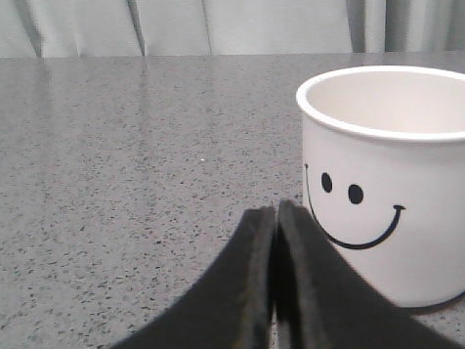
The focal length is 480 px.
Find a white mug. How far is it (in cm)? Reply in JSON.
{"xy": [405, 185], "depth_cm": 18.0}
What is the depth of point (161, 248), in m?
0.256
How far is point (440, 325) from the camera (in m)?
0.202
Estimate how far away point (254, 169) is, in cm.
33.7
